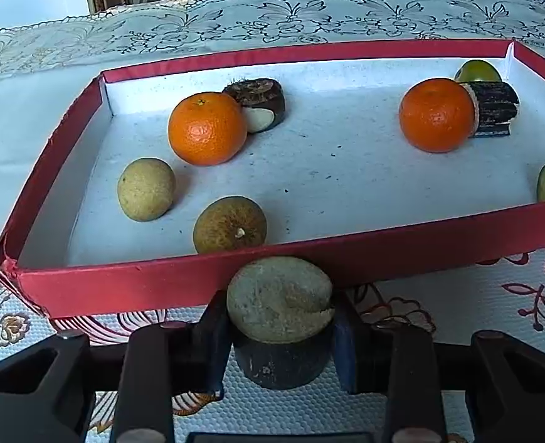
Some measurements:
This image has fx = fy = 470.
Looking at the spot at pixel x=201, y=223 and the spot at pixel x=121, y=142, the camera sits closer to the spot at pixel x=201, y=223.
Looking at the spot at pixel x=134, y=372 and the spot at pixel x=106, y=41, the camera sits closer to the spot at pixel x=134, y=372.
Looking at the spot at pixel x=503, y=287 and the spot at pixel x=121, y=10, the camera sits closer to the spot at pixel x=503, y=287.
